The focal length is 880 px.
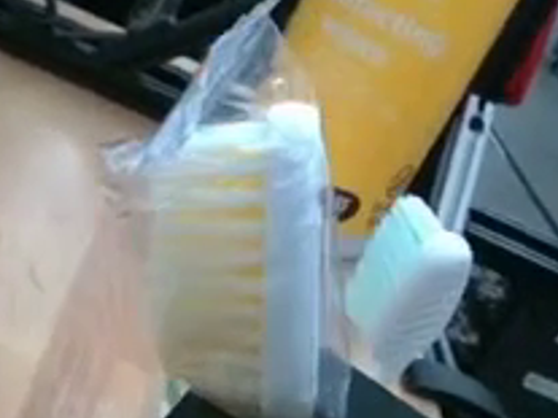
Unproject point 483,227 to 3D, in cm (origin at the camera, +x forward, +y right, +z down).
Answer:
(64.3, 14.4, 1.4)

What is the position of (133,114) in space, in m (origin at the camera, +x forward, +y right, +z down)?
(0.566, -0.096, -0.062)

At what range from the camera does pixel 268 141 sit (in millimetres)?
91

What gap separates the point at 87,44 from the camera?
0.58 m

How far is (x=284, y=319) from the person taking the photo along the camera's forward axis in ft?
0.29

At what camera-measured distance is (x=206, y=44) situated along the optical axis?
583mm

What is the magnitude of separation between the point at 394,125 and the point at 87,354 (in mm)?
235

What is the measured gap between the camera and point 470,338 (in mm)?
657

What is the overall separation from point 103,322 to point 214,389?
10.93 inches

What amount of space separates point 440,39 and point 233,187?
15.81 inches

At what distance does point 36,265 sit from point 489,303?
0.38m

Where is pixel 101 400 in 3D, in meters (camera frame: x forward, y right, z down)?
(0.316, -0.066, 0.071)

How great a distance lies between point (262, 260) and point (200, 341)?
1.1 cm

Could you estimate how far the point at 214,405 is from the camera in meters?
0.09

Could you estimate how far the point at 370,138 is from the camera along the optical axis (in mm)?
494

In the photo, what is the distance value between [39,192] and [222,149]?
1.148ft

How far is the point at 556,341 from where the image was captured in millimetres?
660

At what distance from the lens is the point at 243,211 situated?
0.09 metres
